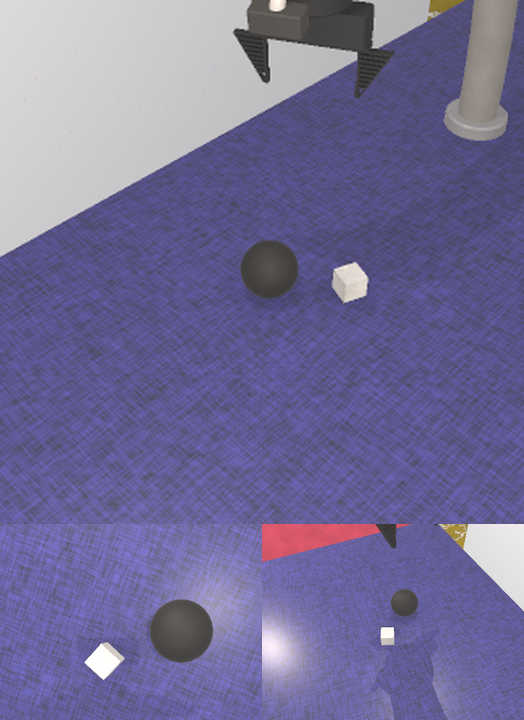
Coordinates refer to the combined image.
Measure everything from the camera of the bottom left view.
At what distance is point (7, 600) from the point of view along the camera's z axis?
35.9 cm

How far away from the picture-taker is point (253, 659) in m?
0.311

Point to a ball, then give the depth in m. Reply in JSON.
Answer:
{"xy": [181, 631], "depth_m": 0.259}

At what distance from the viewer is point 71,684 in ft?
1.133

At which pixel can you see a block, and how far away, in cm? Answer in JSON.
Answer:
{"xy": [104, 660], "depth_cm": 31.0}

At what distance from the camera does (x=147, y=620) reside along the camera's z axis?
332 millimetres

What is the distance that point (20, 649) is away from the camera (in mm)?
356

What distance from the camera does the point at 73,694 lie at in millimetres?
345
